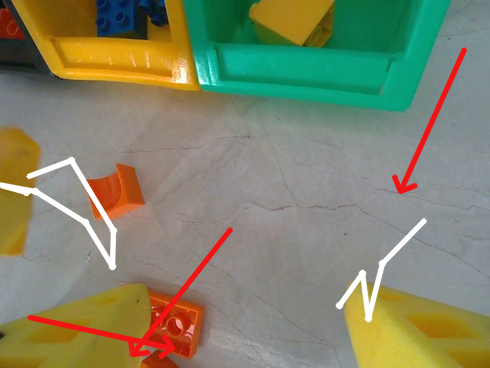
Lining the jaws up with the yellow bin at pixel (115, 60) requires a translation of 3 inches to the left and 2 inches up.
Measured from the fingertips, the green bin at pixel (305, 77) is 5 inches away.
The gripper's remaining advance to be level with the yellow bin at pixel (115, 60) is 6 inches.
